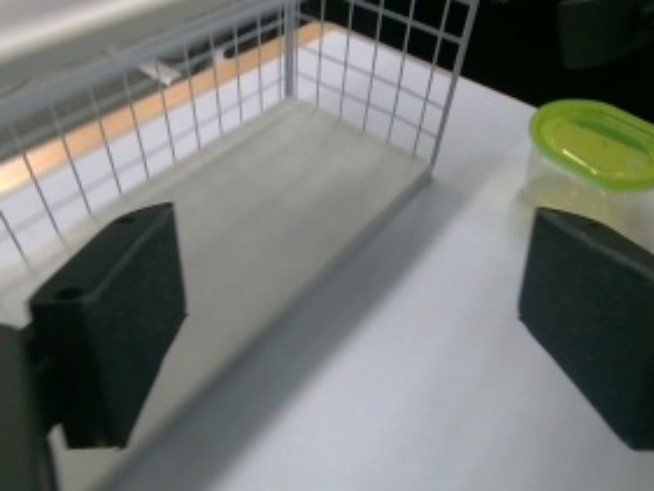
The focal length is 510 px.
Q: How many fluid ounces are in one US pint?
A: 16 fluid ounces
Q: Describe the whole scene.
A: Two dark gripper jaws frame a white tabletop seen from above. On the left is a rack with a flat pale base and wire grid sides, and on the right is a clear container with a bright green lid. The background at the upper right is dark.
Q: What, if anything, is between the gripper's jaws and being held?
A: The gripper is open and isn't holding anything.
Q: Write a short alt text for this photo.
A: A wrist-camera view of open black gripper jaws above a white table with a wire-sided rack and a clear container with a green lid.
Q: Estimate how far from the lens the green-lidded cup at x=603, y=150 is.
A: about 36 cm
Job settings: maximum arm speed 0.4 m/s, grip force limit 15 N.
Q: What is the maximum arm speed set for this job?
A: 0.4 m/s
